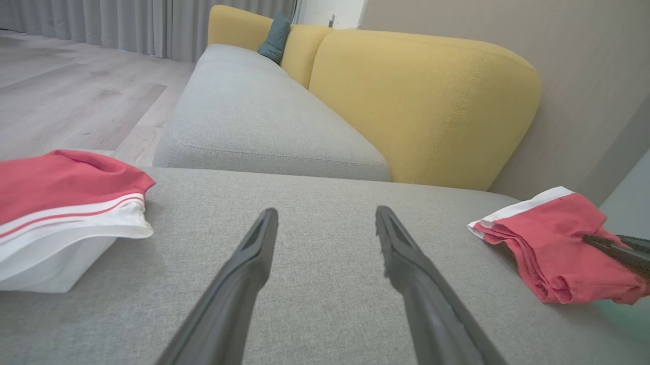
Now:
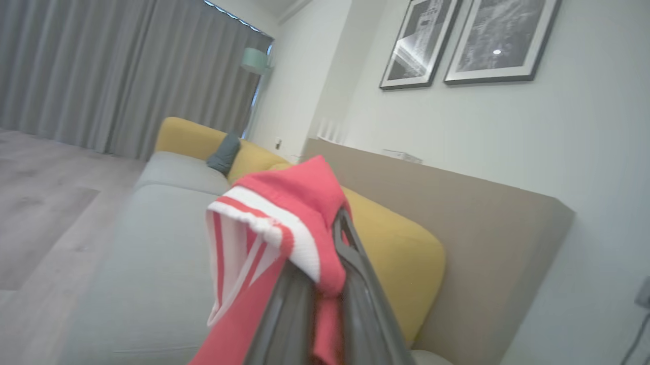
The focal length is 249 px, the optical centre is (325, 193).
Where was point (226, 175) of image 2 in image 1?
[279, 62]
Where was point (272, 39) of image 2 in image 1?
out of view
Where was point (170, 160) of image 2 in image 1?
[222, 50]
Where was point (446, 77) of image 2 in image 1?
out of view
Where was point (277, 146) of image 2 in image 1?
[330, 23]
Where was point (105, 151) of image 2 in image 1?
[164, 55]
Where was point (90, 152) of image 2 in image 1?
[151, 57]
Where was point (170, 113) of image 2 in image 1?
[215, 6]
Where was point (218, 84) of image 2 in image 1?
out of view
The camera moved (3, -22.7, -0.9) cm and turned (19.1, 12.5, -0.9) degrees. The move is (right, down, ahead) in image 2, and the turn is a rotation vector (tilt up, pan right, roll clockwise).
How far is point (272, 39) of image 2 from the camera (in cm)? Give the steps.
In image 1: out of view, so can't triangulate
Estimated depth ~ 335.2 cm
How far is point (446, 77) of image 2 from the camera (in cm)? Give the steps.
In image 1: out of view, so can't triangulate
Estimated depth ~ 128.6 cm
